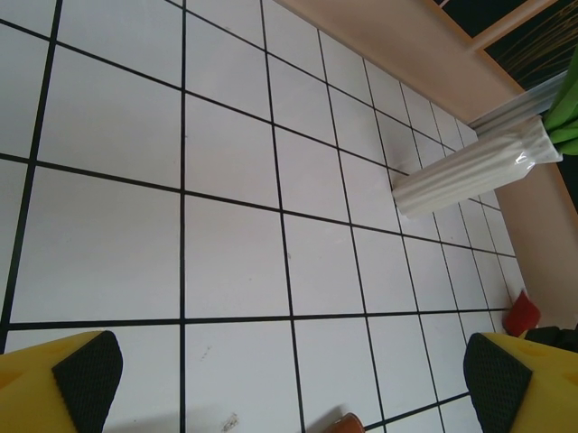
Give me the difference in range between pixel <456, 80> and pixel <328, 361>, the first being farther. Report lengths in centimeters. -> roughly 37.3 centimeters
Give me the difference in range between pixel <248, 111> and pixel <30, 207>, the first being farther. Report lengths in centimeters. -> roughly 14.8 centimeters
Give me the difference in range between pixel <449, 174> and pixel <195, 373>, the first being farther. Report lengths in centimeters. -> roughly 18.2 centimeters
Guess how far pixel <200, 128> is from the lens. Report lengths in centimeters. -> roughly 31.6 centimeters
